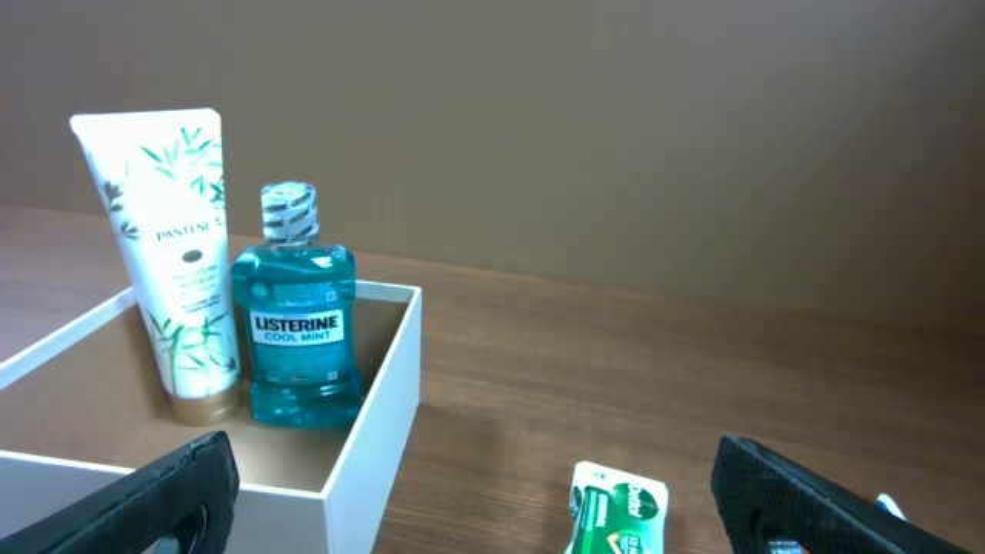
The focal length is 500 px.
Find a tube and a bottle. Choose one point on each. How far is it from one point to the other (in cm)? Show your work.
Tube: at (182, 253), depth ≈ 30.3 cm
Bottle: at (300, 327), depth ≈ 32.0 cm
Difference across the image ≈ 8.1 cm
Depth difference = 32.0 - 30.3 = 1.7 cm
Straight-line distance = √(difference across the image² + depth difference²) = √(8.1² + 1.7²) = 8.3 cm
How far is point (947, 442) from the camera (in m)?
0.404
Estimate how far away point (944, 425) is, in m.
0.425
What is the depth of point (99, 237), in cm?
64.0
